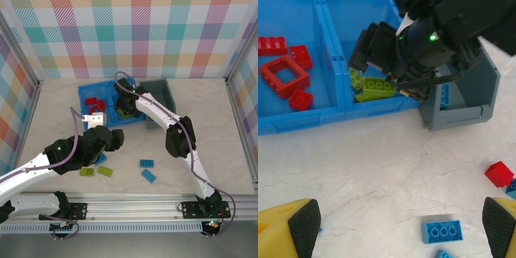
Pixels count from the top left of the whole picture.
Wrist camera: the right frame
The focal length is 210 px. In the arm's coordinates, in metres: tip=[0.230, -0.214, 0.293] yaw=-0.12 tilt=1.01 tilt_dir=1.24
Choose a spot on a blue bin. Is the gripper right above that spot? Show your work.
Blue bin: at (295, 121)
Where the gripper would land: (343, 239)
Offset right in the image ≈ -0.098 m
Offset up in the image ≈ 0.162 m
Image right, in the arm's axes = (cos(yaw), sin(yaw)) = (cos(-0.12), sin(-0.12)) = (0.993, -0.120)
Image up, in the arm's axes = (-sin(yaw), cos(yaw)) = (0.120, 0.993)
Move = offset right × image right + offset up × image up = -0.098 × (0.993, -0.120) + 0.162 × (0.120, 0.993) = (-0.078, 0.173) m
New position = tip + move = (0.230, -0.214) + (-0.078, 0.173) = (0.152, -0.041) m
Length of the move = √((-0.078)² + 0.173²) = 0.190 m
Lined up (within 0.02 m)? 0.190 ≥ 0.02, so no
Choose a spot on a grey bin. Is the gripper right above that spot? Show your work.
Grey bin: at (462, 115)
Where the gripper would land: (343, 239)
Offset right in the image ≈ 0.201 m
Offset up in the image ≈ 0.221 m
Image right, in the arm's axes = (cos(yaw), sin(yaw)) = (cos(-0.12), sin(-0.12)) = (0.993, -0.120)
Image up, in the arm's axes = (-sin(yaw), cos(yaw)) = (0.120, 0.993)
Move = offset right × image right + offset up × image up = 0.201 × (0.993, -0.120) + 0.221 × (0.120, 0.993) = (0.226, 0.195) m
New position = tip + move = (0.230, -0.214) + (0.226, 0.195) = (0.456, -0.019) m
Length of the move = √(0.226² + 0.195²) = 0.298 m
Lined up (within 0.02 m)? 0.298 ≥ 0.02, so no
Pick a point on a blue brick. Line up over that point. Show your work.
Blue brick: at (442, 231)
Where the gripper would land: (343, 239)
Offset right in the image ≈ 0.158 m
Offset up in the image ≈ 0.012 m
Image right, in the arm's axes = (cos(yaw), sin(yaw)) = (cos(-0.12), sin(-0.12)) = (0.993, -0.120)
Image up, in the arm's axes = (-sin(yaw), cos(yaw)) = (0.120, 0.993)
Move = offset right × image right + offset up × image up = 0.158 × (0.993, -0.120) + 0.012 × (0.120, 0.993) = (0.158, -0.007) m
New position = tip + move = (0.230, -0.214) + (0.158, -0.007) = (0.388, -0.221) m
Length of the move = √(0.158² + (-0.007)²) = 0.158 m
Lined up to begin with (within 0.02 m)? 0.158 ≥ 0.02, so no
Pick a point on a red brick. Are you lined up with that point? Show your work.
Red brick: at (498, 173)
Where the gripper would land: (343, 239)
Offset right in the image ≈ 0.284 m
Offset up in the image ≈ 0.115 m
Image right, in the arm's axes = (cos(yaw), sin(yaw)) = (cos(-0.12), sin(-0.12)) = (0.993, -0.120)
Image up, in the arm's axes = (-sin(yaw), cos(yaw)) = (0.120, 0.993)
Move = offset right × image right + offset up × image up = 0.284 × (0.993, -0.120) + 0.115 × (0.120, 0.993) = (0.296, 0.080) m
New position = tip + move = (0.230, -0.214) + (0.296, 0.080) = (0.526, -0.134) m
Length of the move = √(0.296² + 0.080²) = 0.307 m
Lined up (within 0.02 m)? 0.307 ≥ 0.02, so no
